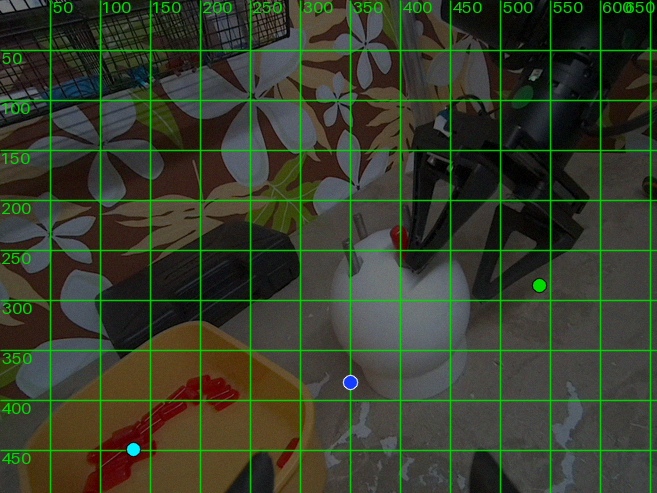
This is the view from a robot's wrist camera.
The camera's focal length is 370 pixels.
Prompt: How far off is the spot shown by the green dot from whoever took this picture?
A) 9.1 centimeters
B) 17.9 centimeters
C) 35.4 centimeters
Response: C

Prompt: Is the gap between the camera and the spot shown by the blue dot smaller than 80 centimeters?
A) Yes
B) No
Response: A

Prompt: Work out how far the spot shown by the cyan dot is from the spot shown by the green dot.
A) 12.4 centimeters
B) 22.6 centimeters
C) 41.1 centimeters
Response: C

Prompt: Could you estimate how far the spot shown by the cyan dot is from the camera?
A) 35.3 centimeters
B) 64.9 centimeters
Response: A

